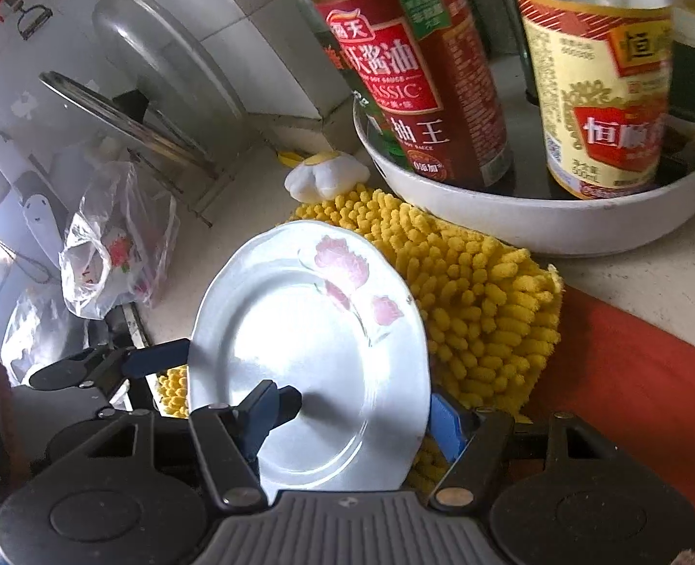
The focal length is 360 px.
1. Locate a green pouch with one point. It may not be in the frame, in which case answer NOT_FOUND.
NOT_FOUND
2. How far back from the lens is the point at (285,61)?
Depth: 0.274 m.
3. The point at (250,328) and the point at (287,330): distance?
Around 0.030 m.
